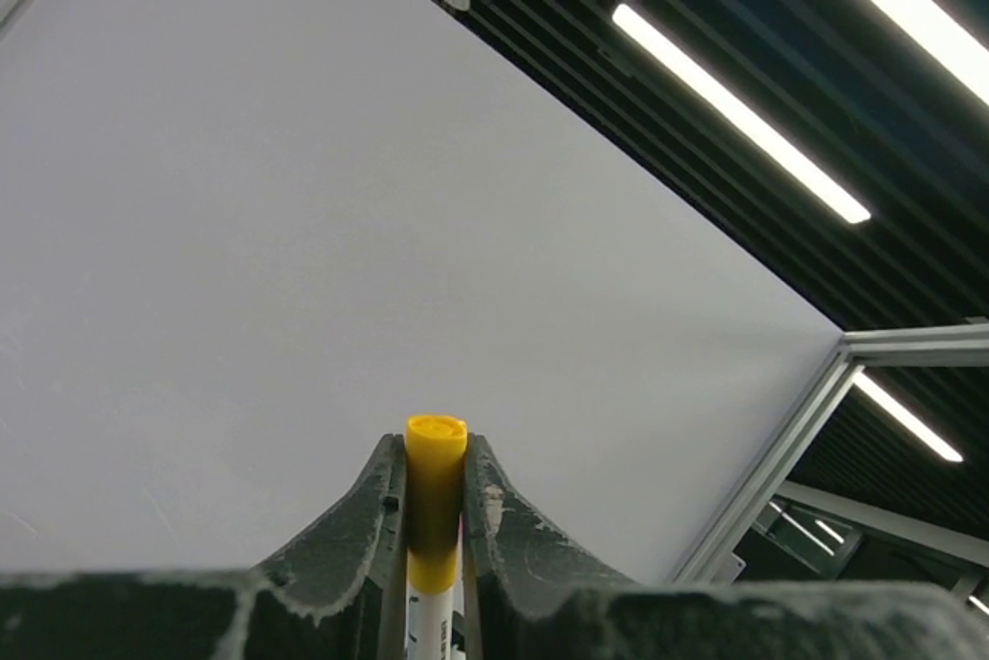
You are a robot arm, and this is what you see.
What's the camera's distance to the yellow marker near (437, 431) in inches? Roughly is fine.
5 inches
